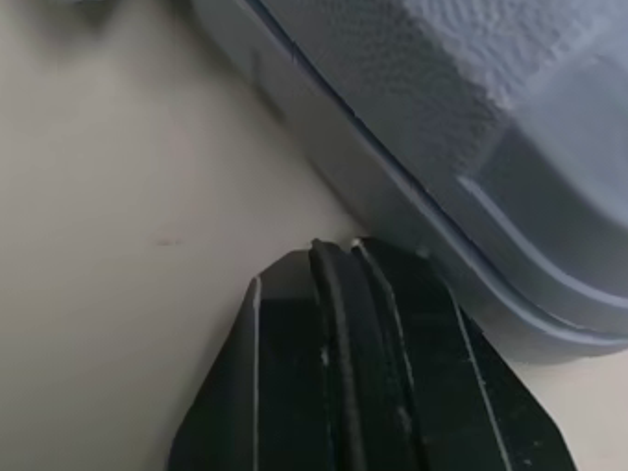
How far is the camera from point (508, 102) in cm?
6.3

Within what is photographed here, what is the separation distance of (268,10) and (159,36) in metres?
0.029

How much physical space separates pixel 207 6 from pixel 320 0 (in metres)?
0.032

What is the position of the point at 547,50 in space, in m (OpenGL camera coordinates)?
(0.020, 0.016, -0.062)

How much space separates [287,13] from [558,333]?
0.152ft

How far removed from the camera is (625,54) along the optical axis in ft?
0.203

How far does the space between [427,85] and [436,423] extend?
0.030m

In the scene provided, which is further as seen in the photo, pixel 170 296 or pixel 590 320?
pixel 170 296

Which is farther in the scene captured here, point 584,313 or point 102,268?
point 102,268

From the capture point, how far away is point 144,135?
106 millimetres

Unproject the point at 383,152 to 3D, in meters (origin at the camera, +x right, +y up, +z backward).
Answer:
(0.008, 0.010, -0.084)

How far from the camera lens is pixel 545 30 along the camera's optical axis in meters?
0.062

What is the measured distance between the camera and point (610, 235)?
0.065m

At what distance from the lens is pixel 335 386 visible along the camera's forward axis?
2.53 inches

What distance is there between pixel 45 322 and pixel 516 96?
6.7 cm

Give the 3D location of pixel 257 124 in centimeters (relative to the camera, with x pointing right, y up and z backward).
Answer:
(-0.8, 1.6, -10.7)

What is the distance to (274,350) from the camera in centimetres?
6.6

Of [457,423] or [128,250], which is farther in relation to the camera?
[128,250]

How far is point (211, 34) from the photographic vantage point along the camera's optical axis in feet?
0.356

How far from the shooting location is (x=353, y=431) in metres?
0.062
